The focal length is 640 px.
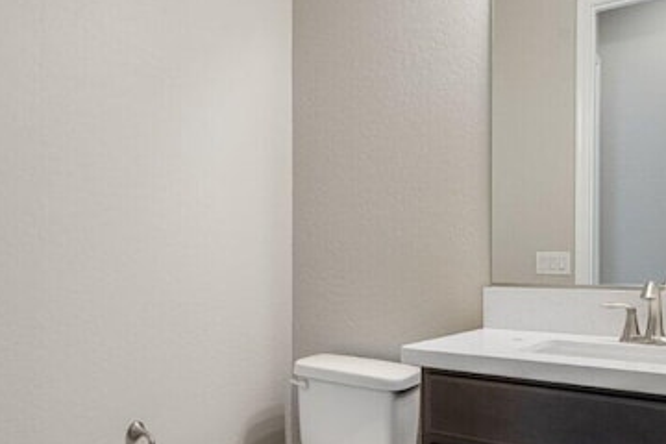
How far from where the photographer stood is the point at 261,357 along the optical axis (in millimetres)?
2233

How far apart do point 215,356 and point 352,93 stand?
3.35 feet

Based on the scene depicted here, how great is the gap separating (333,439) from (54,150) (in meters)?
1.17

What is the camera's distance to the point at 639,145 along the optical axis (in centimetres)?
180

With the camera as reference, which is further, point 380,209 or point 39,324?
point 380,209

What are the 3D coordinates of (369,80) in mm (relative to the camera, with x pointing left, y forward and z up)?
(-115, 2237, 480)

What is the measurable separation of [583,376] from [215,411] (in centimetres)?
118

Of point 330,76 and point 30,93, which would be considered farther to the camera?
point 330,76

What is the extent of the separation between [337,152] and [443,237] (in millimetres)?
507

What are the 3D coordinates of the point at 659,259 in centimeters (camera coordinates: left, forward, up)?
(-84, 175, -10)

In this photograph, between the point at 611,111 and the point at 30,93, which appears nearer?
the point at 30,93

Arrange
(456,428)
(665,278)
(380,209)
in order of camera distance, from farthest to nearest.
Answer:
1. (380,209)
2. (665,278)
3. (456,428)

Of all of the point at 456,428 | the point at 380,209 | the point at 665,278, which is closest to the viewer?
the point at 456,428

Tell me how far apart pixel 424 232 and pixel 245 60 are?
2.77 ft

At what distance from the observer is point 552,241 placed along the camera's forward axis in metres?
1.90

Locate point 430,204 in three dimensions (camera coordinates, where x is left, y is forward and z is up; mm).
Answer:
(-305, 2095, 53)

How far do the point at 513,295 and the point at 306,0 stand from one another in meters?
1.29

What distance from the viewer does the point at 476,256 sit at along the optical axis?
2016 millimetres

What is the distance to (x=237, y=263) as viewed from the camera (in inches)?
84.1

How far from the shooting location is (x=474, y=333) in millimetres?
1842

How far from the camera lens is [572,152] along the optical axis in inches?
74.4

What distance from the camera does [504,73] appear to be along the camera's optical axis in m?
2.00

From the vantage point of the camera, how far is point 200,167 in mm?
2004
